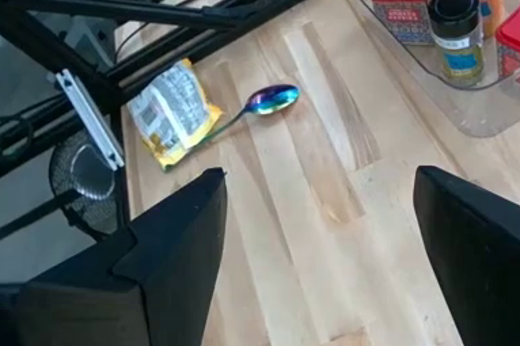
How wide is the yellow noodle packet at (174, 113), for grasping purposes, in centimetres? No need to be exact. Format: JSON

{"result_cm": 10}

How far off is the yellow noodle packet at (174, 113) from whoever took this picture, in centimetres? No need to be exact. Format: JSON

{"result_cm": 57}

